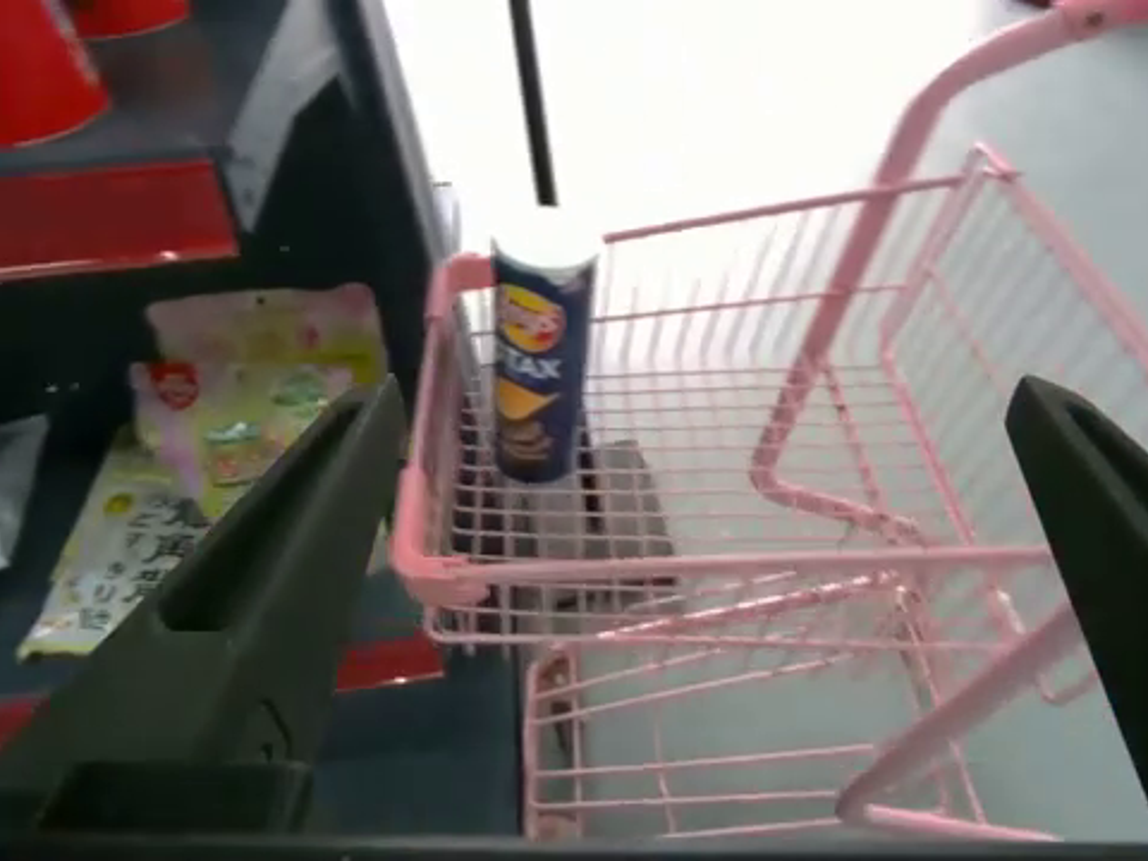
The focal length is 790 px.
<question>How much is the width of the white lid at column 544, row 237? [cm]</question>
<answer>That'd be about 6.1 centimetres.</answer>
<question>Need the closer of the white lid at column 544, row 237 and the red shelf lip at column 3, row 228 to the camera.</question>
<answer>The red shelf lip is nearer.</answer>
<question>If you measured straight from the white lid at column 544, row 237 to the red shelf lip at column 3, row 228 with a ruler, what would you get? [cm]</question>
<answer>Close to 25.8 centimetres.</answer>
